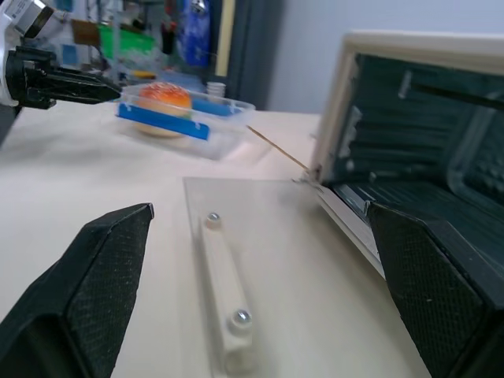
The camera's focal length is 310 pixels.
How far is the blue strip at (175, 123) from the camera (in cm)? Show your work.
True size ~ 13.4 cm
Edges: (119, 108), (209, 133)
Size in the image = sqrt((209 - 119)**2 + (133 - 108)**2) = 93 px
Depth = focal length * true size / size in the image = 310 * 13.4 / 93 = 44.7 cm
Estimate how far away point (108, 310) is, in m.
0.068
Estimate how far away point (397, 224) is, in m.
0.083
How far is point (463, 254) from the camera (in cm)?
6.4
